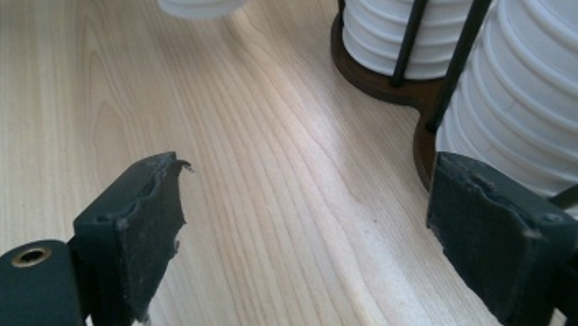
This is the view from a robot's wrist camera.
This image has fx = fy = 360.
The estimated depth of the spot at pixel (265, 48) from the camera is 26 cm.
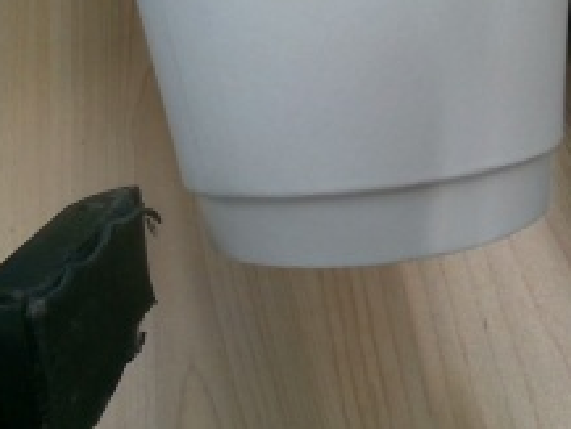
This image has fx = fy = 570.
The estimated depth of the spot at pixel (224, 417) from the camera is 18 cm.
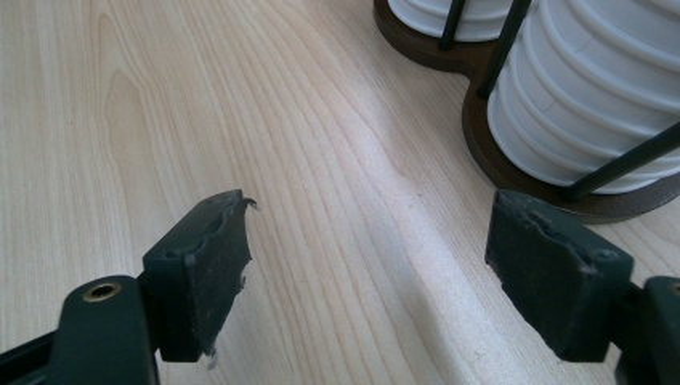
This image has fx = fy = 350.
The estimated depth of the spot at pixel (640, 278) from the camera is 15 cm.
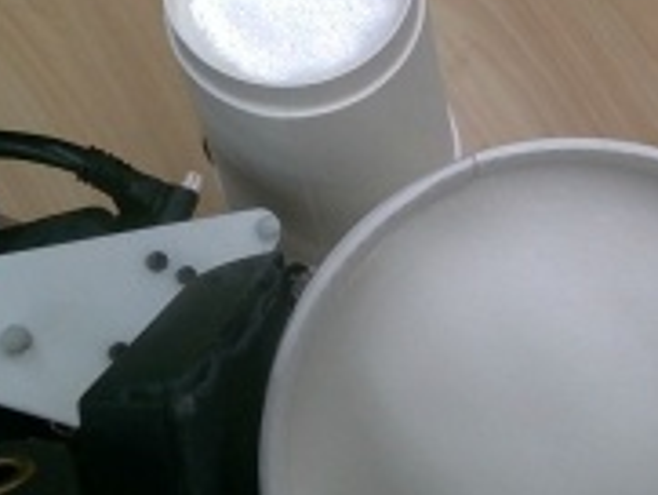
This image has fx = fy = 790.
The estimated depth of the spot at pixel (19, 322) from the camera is 18 cm.
